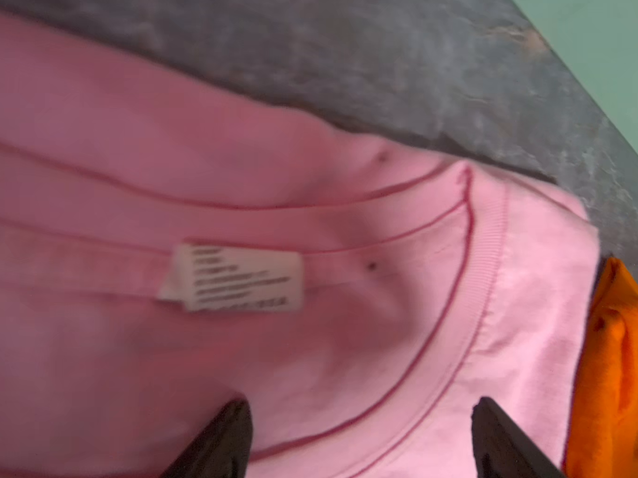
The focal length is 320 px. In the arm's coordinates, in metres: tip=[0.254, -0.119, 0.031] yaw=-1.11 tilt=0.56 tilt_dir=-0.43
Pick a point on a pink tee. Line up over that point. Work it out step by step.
Pink tee: pixel (84, 159)
Where the gripper would land: (348, 397)
Error right in the picture ~ -0.065 m
Error up in the picture ~ 0.070 m
Picture right, in the arm's axes = (cos(yaw), sin(yaw)) = (cos(-1.11), sin(-1.11)) = (0.445, -0.896)
Picture up, in the arm's axes = (-sin(yaw), cos(yaw)) = (0.896, 0.445)
Move = error right * picture right + error up * picture up = -0.065 * (0.445, -0.896) + 0.070 * (0.896, 0.445) = (0.034, 0.089) m
Goal = tip + move = (0.254, -0.119) + (0.034, 0.089) = (0.288, -0.030) m
Distance to move = sqrt(0.034**2 + 0.089**2) = 0.095 m
Already lined up (within 0.02 m)? 0.095 >= 0.02, so no
